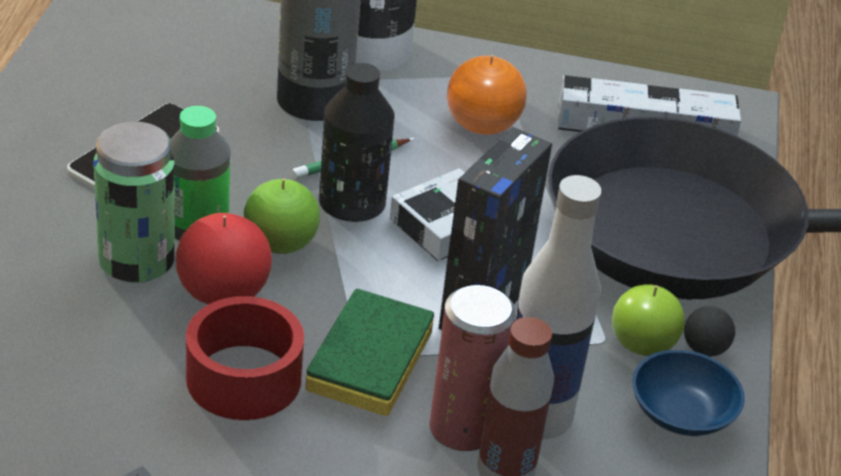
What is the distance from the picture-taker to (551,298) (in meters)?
1.210

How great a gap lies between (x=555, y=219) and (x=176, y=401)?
34.3 cm

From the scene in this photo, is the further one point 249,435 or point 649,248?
point 649,248

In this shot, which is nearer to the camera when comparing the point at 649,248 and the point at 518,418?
the point at 518,418

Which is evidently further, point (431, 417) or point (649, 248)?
point (649, 248)

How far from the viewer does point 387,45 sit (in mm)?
1664

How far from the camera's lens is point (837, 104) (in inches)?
121.36

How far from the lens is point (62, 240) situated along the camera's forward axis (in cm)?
143.3

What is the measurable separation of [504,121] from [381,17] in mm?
174

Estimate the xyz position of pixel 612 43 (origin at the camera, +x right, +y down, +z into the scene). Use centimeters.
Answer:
(23.1, -23.4, 196.0)

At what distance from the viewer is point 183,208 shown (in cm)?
142.1

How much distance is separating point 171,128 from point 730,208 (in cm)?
53.9

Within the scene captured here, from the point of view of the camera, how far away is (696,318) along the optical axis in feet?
4.502

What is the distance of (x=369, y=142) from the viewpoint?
4.699 ft

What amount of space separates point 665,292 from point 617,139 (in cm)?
25.0

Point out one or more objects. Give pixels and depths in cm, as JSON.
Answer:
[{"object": "sponge", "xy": [370, 352], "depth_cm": 132.2}, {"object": "bottle", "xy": [565, 296], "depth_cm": 120.8}]

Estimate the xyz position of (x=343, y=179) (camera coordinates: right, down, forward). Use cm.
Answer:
(-6.9, -5.2, 145.8)

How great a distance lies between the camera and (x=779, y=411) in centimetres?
242.8
